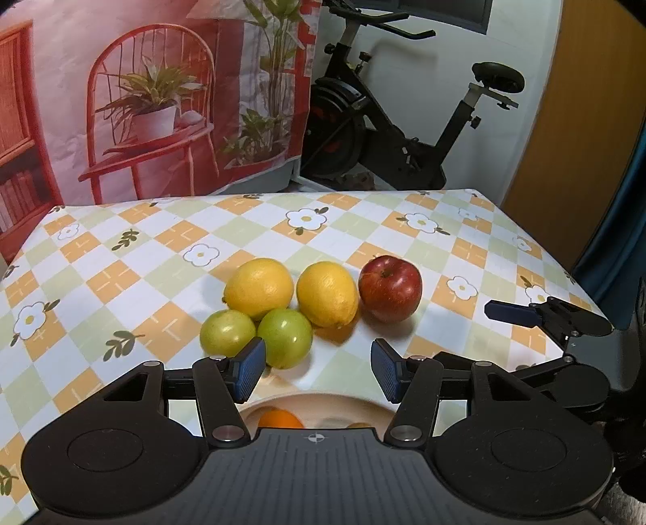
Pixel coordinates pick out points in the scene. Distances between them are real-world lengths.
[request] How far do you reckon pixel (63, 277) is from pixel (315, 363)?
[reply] 326 millimeters
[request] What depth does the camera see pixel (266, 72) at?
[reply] 888 millimeters
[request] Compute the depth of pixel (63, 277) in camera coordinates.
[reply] 281 millimeters
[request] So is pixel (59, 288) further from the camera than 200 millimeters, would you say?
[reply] Yes
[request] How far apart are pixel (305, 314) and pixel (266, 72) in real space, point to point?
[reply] 983 millimeters
